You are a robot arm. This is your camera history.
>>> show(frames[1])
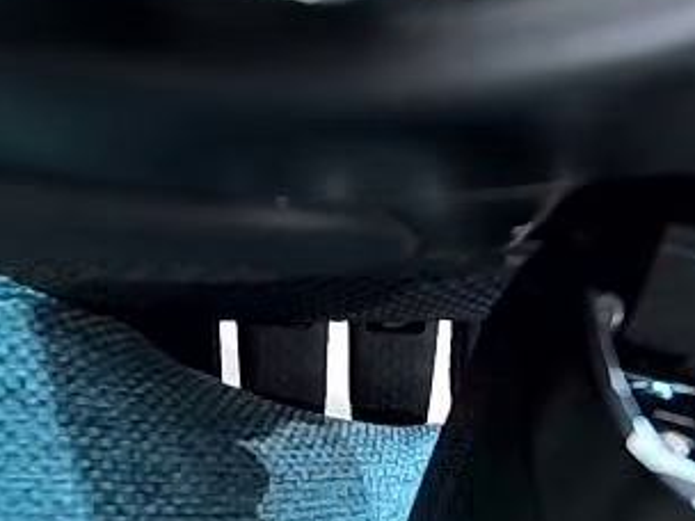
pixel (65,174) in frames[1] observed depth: 58 mm
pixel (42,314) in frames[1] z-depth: 77 mm
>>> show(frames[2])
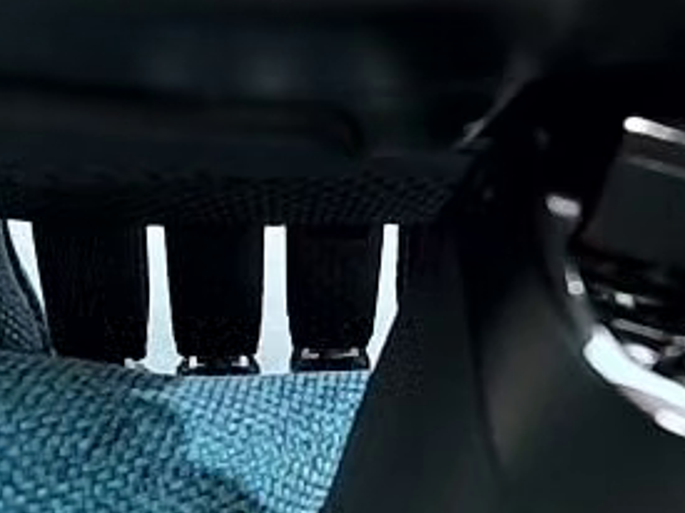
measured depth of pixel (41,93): 61 mm
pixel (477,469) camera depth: 62 mm
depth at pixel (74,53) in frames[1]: 51 mm
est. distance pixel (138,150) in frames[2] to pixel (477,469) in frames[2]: 41 mm
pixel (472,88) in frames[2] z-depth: 62 mm
